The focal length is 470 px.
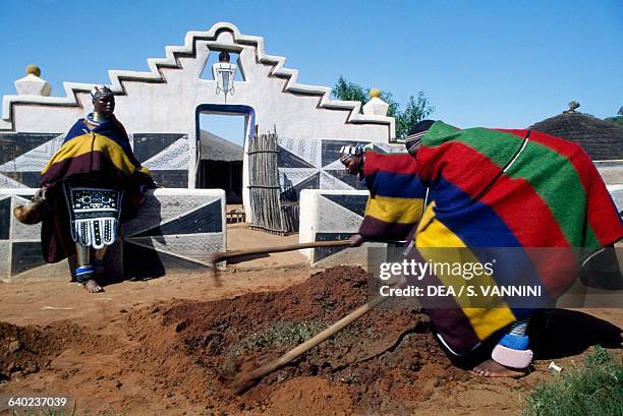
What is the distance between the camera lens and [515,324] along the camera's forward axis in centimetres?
295

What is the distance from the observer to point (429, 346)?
333cm

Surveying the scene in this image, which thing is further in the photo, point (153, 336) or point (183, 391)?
point (153, 336)

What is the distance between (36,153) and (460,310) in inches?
329

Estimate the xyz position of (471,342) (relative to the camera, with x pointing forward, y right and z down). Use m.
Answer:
(2.93, 1.00, 0.84)

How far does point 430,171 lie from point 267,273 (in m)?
3.28

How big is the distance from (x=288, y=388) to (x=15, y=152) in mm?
8033

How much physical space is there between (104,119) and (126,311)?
2424 mm

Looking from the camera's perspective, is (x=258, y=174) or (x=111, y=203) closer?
(x=111, y=203)

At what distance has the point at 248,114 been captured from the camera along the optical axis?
1021 cm

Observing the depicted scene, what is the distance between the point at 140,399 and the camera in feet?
8.87

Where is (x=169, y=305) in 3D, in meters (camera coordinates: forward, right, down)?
(4.47, -1.35, 0.93)

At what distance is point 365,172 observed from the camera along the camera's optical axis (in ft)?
13.5

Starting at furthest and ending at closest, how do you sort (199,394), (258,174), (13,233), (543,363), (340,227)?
(258,174) > (340,227) > (13,233) > (543,363) > (199,394)

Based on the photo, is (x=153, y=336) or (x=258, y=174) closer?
(x=153, y=336)

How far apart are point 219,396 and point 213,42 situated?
824cm

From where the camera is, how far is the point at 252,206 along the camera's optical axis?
9.97 meters

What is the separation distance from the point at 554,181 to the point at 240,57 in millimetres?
8017

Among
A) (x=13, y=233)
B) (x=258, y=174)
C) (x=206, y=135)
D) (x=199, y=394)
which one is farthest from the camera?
(x=206, y=135)

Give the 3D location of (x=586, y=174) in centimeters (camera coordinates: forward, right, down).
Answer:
(285, 167, -20)

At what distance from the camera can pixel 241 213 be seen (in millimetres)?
10938

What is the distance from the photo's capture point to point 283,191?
9.92 meters

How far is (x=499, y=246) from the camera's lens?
2850mm
